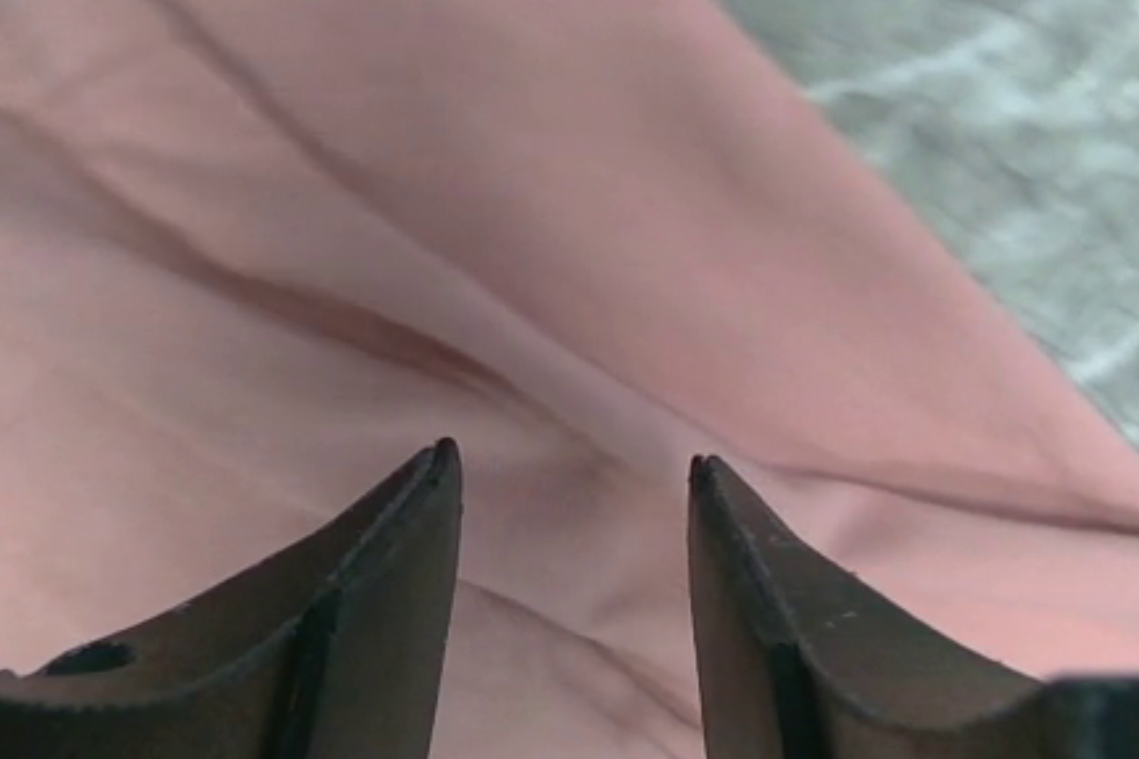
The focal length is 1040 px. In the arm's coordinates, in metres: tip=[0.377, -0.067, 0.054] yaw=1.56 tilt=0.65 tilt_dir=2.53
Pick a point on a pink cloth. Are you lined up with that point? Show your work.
Pink cloth: at (262, 133)
Going straight down, the gripper lands at: (490, 373)
Error right in the picture ≈ -0.034 m
Error up in the picture ≈ 0.044 m
Picture right, in the arm's axes = (cos(yaw), sin(yaw)) = (cos(1.56), sin(1.56)) = (0.011, 1.000)
Picture up, in the arm's axes = (-sin(yaw), cos(yaw)) = (-1.000, 0.011)
Move = error right · picture right + error up · picture up = -0.034 · (0.011, 1.000) + 0.044 · (-1.000, 0.011) = (-0.044, -0.034) m
New position = tip + move = (0.377, -0.067) + (-0.044, -0.034) = (0.333, -0.101) m
Distance to move = √((-0.044)² + (-0.034)²) = 0.056 m
Lined up (within 0.02 m)? 0.056 ≥ 0.02, so no
